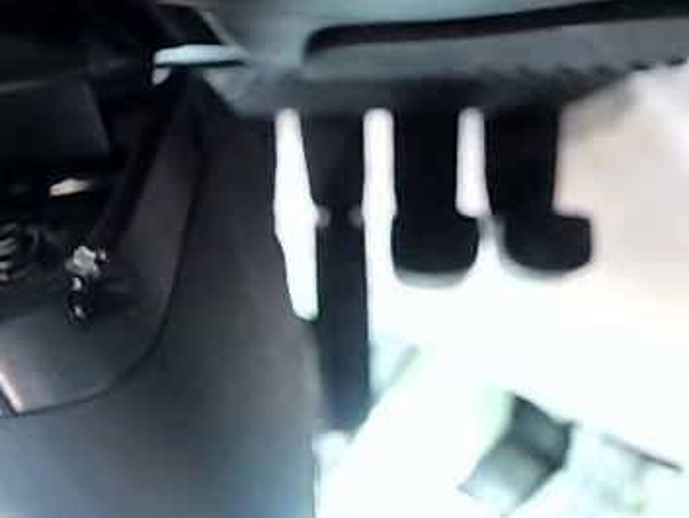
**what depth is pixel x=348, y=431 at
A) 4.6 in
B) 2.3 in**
A) 4.6 in

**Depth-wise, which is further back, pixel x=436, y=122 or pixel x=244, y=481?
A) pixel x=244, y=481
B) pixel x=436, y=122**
B) pixel x=436, y=122

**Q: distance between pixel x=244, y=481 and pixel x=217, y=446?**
0.3 in

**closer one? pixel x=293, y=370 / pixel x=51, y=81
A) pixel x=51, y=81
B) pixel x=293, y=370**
A) pixel x=51, y=81

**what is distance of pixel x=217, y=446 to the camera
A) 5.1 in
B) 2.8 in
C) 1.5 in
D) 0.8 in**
B) 2.8 in

